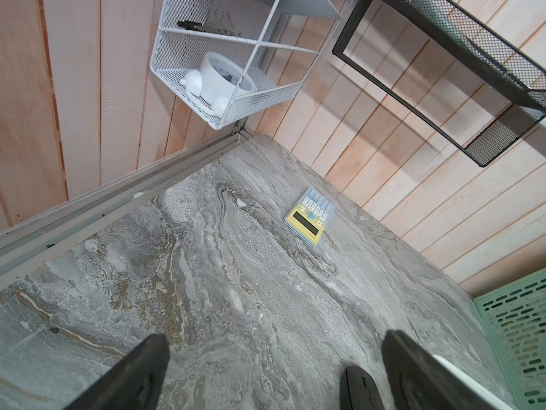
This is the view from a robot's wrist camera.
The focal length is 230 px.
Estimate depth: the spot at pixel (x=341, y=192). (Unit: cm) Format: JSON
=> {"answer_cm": 65.9}
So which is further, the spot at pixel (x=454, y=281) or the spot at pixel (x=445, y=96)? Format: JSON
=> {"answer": "spot at pixel (x=454, y=281)"}
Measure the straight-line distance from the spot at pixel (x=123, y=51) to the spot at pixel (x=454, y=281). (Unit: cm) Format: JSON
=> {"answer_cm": 85.3}
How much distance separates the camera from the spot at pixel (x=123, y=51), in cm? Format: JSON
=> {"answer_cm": 28.4}
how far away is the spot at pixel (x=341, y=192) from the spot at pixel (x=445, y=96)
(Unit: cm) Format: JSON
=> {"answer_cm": 30.3}
